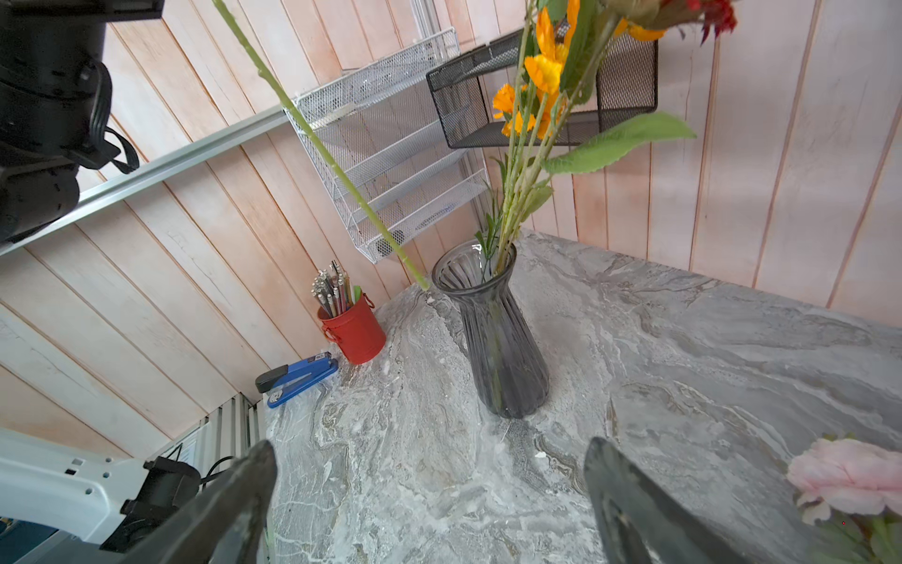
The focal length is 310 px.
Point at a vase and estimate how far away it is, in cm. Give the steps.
Position in the image: (499, 341)
Edges: (465, 243), (534, 412)
Apparent size = sqrt((534 - 465)^2 + (412 - 243)^2) = 183 px
Real size ≈ 22.3 cm
Distance = focal length * real size / apparent size = 310 * 22.3 / 183 = 37.8 cm
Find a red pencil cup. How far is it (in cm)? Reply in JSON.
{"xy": [353, 332], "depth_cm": 59.7}
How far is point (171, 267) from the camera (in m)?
0.592
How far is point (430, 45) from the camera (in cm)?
61.2
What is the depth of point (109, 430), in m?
0.612
